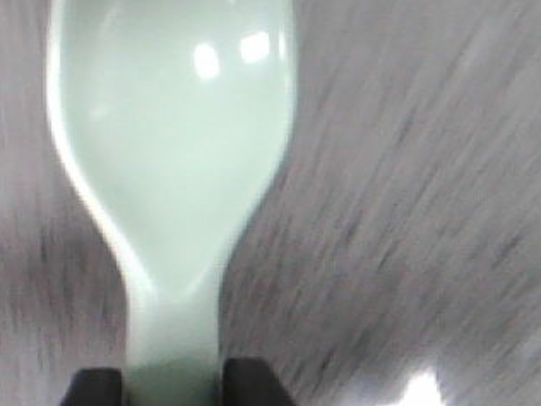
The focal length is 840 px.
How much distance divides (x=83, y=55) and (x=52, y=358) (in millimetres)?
126

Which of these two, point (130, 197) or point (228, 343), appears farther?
point (228, 343)

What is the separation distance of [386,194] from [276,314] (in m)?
0.042

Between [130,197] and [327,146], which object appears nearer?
[130,197]

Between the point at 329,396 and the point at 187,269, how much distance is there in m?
0.121

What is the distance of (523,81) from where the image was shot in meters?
0.231

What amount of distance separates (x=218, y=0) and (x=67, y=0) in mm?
21

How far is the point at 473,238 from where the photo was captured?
0.227 m

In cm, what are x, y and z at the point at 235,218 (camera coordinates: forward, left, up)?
(11.4, 0.5, -0.2)

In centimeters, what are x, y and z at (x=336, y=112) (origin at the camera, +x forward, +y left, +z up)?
(22.8, -1.7, 2.4)

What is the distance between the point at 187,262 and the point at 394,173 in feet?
0.408

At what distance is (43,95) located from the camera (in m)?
0.220

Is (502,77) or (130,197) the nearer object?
(130,197)

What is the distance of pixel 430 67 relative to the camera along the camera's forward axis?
23.0 cm

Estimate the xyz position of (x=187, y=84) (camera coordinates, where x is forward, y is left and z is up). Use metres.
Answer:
(0.112, 0.011, 0.016)

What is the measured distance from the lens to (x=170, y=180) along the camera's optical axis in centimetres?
11.2

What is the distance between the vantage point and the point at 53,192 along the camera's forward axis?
0.221 m

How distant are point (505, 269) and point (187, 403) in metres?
0.135

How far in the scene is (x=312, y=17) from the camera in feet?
0.753

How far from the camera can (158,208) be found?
0.111m

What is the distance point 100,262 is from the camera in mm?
220
